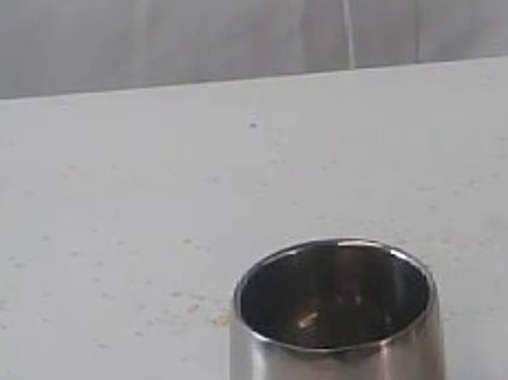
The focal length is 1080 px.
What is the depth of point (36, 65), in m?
0.787
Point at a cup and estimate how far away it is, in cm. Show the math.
Pixel: (334, 319)
Opposite edges: (230, 368), (443, 345)
Size in the image = sqrt((443 - 230)^2 + (368 - 345)^2) = 214 px
True size ≈ 6.9 cm
Depth = focal length * true size / size in the image = 1080 * 6.9 / 214 = 34.8 cm
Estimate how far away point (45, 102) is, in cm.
73.6
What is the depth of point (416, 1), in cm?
77.4
